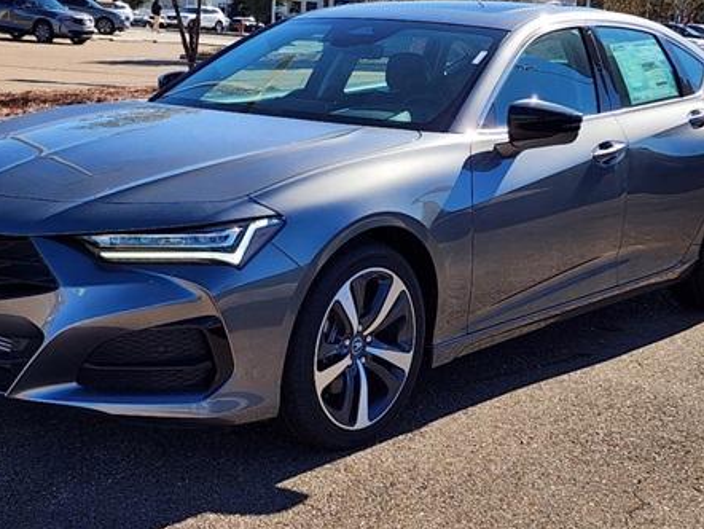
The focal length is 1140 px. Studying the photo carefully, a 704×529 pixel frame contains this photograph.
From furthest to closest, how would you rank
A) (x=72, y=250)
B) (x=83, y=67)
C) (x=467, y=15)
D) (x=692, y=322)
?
(x=83, y=67)
(x=692, y=322)
(x=467, y=15)
(x=72, y=250)

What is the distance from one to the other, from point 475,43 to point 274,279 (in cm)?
179

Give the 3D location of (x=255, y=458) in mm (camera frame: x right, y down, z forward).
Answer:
(-340, 681, 4048)

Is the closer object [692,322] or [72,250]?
[72,250]

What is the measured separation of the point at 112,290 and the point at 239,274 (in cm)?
39

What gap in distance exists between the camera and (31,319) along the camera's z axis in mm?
3491

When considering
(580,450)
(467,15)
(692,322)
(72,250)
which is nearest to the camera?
(72,250)

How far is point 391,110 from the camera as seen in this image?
15.3 ft

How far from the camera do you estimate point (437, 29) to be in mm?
5082

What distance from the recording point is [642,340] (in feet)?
19.1

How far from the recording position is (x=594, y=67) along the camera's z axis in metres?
5.34

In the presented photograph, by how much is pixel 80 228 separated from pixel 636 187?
277 cm

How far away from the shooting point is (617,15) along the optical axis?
578cm

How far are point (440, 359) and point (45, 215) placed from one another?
1654mm

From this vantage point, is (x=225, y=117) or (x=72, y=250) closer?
(x=72, y=250)

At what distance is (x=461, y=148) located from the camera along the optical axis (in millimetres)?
4414

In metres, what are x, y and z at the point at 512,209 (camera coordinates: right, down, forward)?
(0.63, -0.22, 4.52)

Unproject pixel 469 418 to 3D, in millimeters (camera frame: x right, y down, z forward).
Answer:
(463, 607, 4566)

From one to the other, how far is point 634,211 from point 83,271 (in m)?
2.78

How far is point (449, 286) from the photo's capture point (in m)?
4.32

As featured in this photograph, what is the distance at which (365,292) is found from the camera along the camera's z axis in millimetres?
4043

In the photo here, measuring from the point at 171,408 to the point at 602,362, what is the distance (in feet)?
8.25

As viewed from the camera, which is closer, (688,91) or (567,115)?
(567,115)
